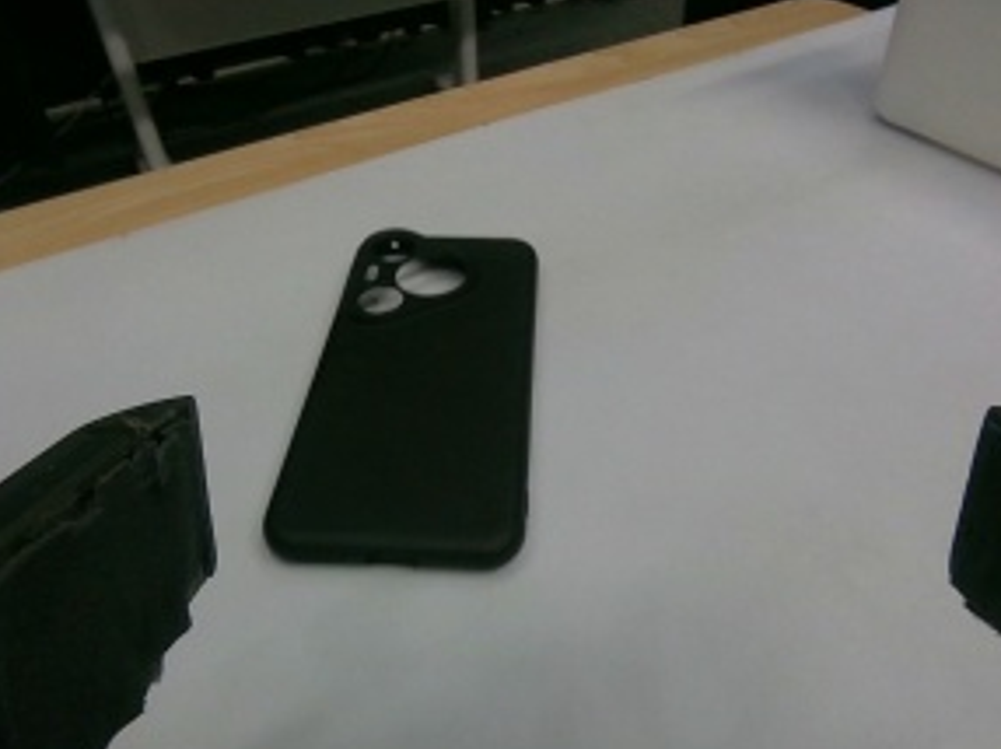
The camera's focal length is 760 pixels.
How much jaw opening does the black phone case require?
Maybe 0.075 m.
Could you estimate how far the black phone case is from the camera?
The black phone case sits about 0.231 m away.
